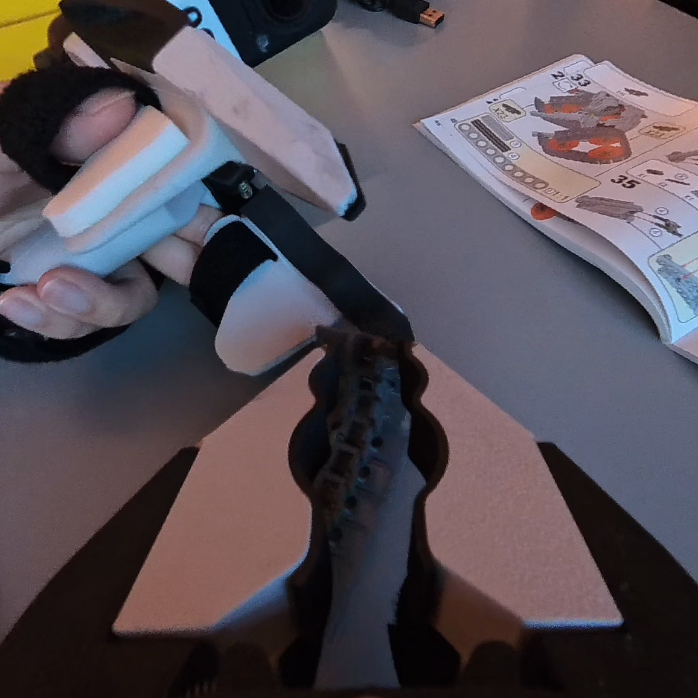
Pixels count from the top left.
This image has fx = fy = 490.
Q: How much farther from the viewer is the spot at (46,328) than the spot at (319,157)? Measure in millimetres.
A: About 61 millimeters
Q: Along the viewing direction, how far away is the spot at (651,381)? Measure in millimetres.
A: About 186 millimeters
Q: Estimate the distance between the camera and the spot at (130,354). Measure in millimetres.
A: About 213 millimeters
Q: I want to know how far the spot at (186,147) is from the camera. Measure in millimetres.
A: About 128 millimeters
